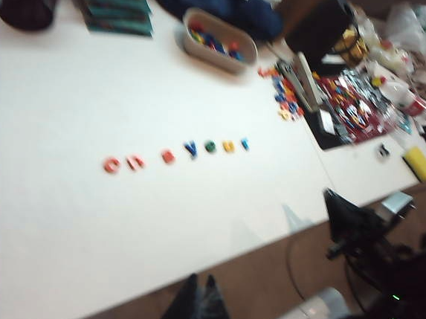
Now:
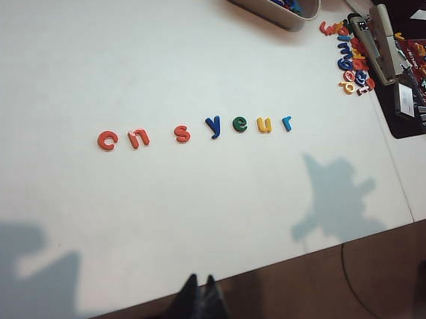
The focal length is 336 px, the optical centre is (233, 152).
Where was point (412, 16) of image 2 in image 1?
[323, 60]
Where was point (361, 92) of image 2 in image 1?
[294, 118]
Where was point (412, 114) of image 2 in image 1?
[333, 133]
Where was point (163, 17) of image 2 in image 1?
[141, 69]
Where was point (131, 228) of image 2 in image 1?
[140, 231]
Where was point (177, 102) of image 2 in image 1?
[160, 133]
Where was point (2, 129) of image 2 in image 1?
[30, 161]
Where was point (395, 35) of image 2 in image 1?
[313, 75]
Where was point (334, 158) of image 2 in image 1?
[282, 168]
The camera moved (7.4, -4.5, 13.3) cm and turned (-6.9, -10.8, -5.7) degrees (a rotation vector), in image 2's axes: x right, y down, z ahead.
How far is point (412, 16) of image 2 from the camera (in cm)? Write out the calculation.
Match in image 1: (323, 60)
Lens distortion: small
Corrected for the turn = (323, 60) rotated by (6.9, 10.8, 5.7) degrees = (413, 20)
Shift in y = 20 - 16 = 4 px, too small to triangulate
Depth: about 83.1 cm
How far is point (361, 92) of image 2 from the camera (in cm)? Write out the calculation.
Match in image 1: (294, 118)
Lens distortion: small
Corrected for the turn = (294, 118) rotated by (6.9, 10.8, 5.7) degrees = (370, 83)
Shift in x = 370 - 361 = 9 px, too small to triangulate
Depth: about 66.7 cm
